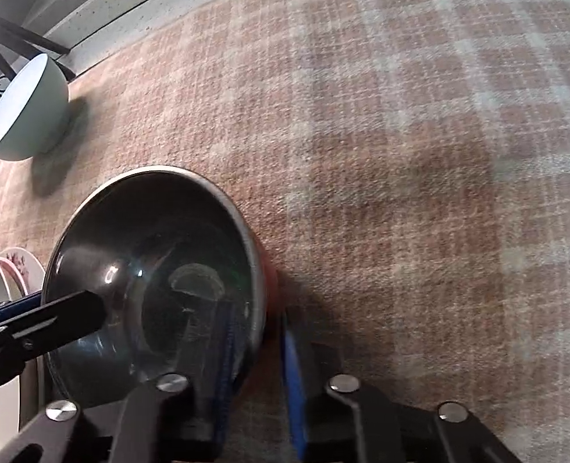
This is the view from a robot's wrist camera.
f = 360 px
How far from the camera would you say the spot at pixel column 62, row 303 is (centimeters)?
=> Depth: 12.6 centimeters.
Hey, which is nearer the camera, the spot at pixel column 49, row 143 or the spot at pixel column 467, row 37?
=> Should be the spot at pixel column 467, row 37.
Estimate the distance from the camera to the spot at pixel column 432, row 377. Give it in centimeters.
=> That's 12.9 centimeters.
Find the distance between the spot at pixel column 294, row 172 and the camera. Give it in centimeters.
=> Around 17.6 centimeters.
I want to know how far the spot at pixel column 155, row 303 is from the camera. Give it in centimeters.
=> Somewhere near 16.2 centimeters.
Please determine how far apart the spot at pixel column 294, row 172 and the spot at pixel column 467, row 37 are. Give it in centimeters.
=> My estimate is 12.8 centimeters.
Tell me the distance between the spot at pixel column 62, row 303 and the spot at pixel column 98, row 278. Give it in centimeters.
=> I'd say 3.1 centimeters.
